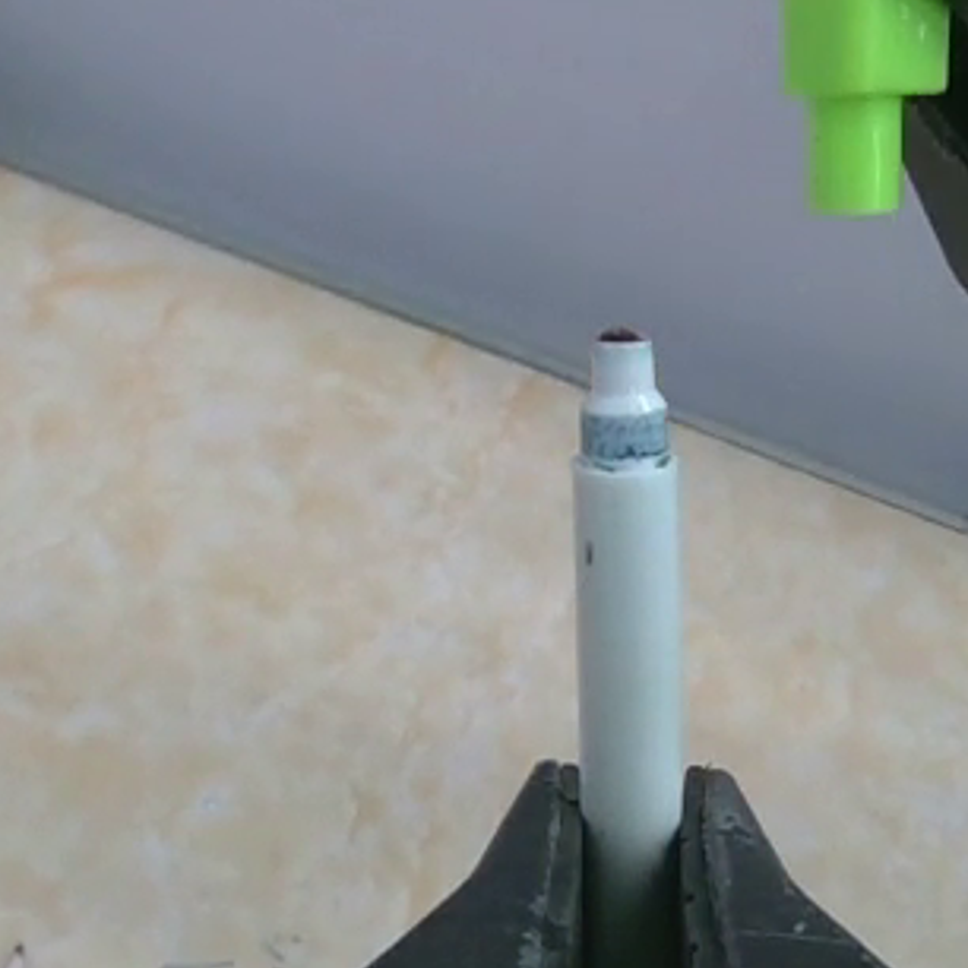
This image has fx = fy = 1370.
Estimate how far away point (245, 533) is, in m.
0.595
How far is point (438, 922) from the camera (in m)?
0.102
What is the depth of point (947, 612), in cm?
68.5
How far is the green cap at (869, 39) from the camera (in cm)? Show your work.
Real size ≈ 1.5 cm
Opposite edges: (786, 42), (948, 37)
Size in pixels = √((948 - 786)² + (42 - 37)²) = 162 px
Depth = focal length · real size / size in pixels = 1370 · 1.5 / 162 = 12.7 cm
